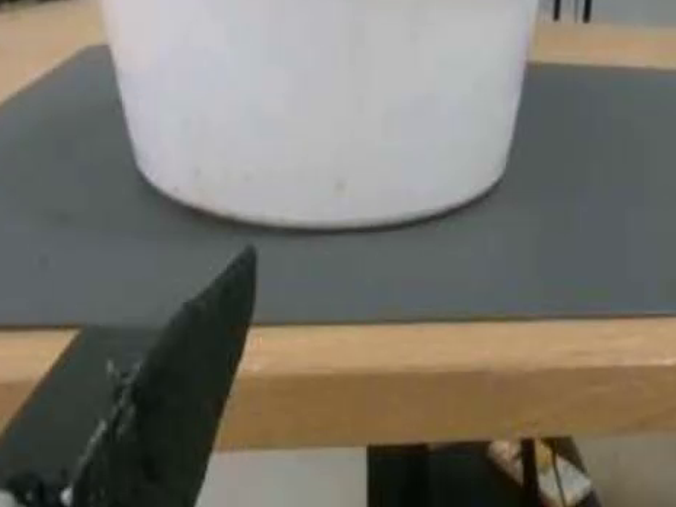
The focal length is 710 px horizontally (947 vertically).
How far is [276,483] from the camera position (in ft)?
3.426

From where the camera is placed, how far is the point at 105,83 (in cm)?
52.0

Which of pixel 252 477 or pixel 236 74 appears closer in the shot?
pixel 236 74

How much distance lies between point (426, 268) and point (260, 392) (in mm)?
85

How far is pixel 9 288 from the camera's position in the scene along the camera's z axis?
0.286 m

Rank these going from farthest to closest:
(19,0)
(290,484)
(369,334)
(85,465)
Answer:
(290,484) → (19,0) → (369,334) → (85,465)

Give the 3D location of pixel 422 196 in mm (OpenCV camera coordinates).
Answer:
(39, -19, 320)

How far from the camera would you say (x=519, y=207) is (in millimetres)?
347

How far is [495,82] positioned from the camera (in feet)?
1.046

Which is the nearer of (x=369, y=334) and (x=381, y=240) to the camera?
(x=369, y=334)

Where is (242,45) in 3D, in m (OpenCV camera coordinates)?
(-0.034, -0.059, 0.283)

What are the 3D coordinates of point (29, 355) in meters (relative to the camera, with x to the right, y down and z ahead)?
(-0.100, 0.026, 0.256)

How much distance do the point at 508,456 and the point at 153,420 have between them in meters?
1.307

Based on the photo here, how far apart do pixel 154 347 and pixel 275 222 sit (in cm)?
21.5

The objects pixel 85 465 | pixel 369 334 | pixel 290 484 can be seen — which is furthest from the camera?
pixel 290 484

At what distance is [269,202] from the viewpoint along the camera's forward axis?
1.019ft

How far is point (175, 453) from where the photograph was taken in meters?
0.105

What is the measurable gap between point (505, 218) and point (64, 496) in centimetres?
27.6

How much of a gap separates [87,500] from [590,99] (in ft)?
1.662

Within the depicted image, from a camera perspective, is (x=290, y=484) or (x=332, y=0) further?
(x=290, y=484)

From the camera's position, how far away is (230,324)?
0.125m

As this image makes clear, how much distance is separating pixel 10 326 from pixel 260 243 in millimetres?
94

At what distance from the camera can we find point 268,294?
0.280 metres
